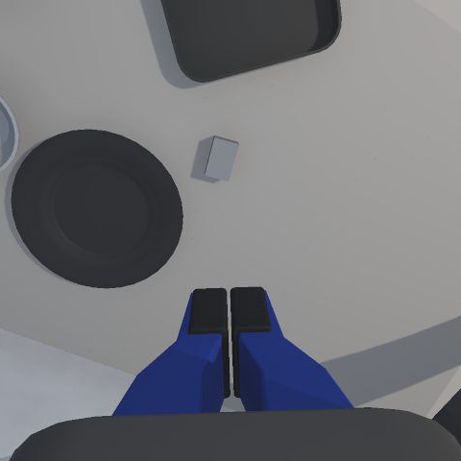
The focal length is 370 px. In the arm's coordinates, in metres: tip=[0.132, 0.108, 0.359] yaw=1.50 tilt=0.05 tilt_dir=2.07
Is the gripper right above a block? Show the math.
Block: at (221, 157)
Where the gripper would land: (212, 157)
Offset right in the image ~ 0.008 m
Offset up in the image ~ -0.001 m
Image right, in the arm's axes = (cos(yaw), sin(yaw)) = (cos(1.50), sin(1.50)) = (0.071, 0.997)
Image up, in the arm's axes = (-sin(yaw), cos(yaw)) = (-0.997, 0.071)
Move = offset right * image right + offset up * image up = 0.008 * (0.071, 0.997) + (-0.001) * (-0.997, 0.071) = (0.002, 0.008) m
Goal = tip + move = (0.132, 0.108) + (0.002, 0.008) = (0.134, 0.116) m
Length of the move = sqrt(0.002**2 + 0.008**2) = 0.008 m
Lined up (within 0.02 m)? 0.008 < 0.02, so yes
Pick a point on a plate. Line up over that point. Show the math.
Plate: at (97, 208)
Where the gripper would land: (212, 157)
Offset right in the image ~ -0.123 m
Offset up in the image ~ -0.052 m
Image right, in the arm's axes = (cos(yaw), sin(yaw)) = (cos(1.50), sin(1.50)) = (0.071, 0.997)
Image up, in the arm's axes = (-sin(yaw), cos(yaw)) = (-0.997, 0.071)
Move = offset right * image right + offset up * image up = -0.123 * (0.071, 0.997) + (-0.052) * (-0.997, 0.071) = (0.043, -0.126) m
Goal = tip + move = (0.132, 0.108) + (0.043, -0.126) = (0.175, -0.018) m
Length of the move = sqrt(0.043**2 + (-0.126)**2) = 0.133 m
Lined up before moving (within 0.02 m)? 0.133 >= 0.02, so no
